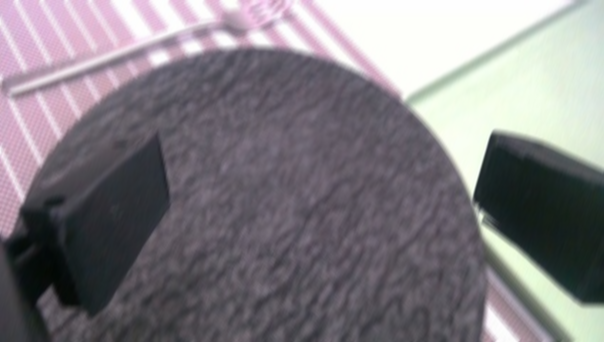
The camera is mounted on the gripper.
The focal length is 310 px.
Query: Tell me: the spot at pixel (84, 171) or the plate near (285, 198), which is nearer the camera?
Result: The spot at pixel (84, 171).
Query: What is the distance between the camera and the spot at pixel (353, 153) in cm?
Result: 17.6 centimeters.
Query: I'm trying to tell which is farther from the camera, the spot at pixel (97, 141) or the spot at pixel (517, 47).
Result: The spot at pixel (517, 47).
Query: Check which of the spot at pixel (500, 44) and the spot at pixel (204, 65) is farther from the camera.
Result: The spot at pixel (500, 44).
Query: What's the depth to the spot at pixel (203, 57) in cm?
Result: 17.3 centimeters.
